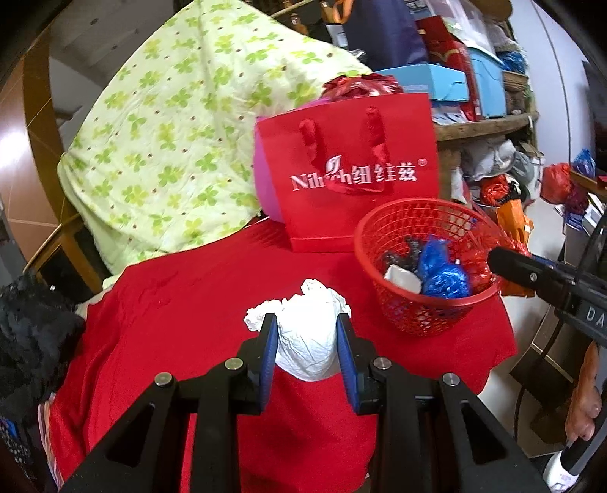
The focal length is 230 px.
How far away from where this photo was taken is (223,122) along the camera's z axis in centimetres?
80.4

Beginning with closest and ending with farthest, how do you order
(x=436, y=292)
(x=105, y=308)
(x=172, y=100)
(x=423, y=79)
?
(x=436, y=292) < (x=423, y=79) < (x=105, y=308) < (x=172, y=100)

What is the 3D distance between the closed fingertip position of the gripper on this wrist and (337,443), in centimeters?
23.1

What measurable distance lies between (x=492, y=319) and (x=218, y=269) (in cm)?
69.4

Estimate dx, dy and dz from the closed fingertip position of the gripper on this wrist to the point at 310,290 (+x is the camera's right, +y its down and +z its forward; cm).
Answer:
(0.5, -1.7, 1.1)

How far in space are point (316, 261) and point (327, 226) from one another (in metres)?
0.087

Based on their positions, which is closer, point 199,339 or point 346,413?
point 346,413

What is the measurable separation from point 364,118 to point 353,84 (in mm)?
172

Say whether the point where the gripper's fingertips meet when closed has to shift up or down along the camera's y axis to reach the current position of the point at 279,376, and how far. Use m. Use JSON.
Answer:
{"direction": "down", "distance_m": 0.146}

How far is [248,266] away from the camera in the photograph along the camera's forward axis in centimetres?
61.2

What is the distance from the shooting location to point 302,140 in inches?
16.27

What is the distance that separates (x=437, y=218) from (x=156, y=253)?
103.5 cm

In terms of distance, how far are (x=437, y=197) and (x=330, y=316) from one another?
397 mm

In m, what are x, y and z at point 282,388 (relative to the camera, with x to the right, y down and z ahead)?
(-0.031, 0.192, 0.312)

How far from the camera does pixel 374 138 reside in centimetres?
35.9

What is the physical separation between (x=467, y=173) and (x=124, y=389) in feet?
5.103

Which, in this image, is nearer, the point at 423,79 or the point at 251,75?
the point at 423,79

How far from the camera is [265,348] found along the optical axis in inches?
3.53

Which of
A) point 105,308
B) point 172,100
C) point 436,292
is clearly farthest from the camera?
point 172,100

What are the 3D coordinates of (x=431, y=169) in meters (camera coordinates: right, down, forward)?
(0.238, -0.169, 0.361)

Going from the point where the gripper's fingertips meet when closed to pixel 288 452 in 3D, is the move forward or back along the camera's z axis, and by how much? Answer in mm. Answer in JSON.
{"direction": "forward", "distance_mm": 99}

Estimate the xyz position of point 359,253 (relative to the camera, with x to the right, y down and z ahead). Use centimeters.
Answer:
(7.3, -0.9, 29.8)

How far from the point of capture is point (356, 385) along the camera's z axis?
7.2 cm

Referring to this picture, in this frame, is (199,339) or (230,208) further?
(230,208)

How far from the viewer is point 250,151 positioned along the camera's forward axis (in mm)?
849

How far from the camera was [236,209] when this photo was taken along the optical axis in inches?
38.09

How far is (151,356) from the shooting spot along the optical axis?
0.441m
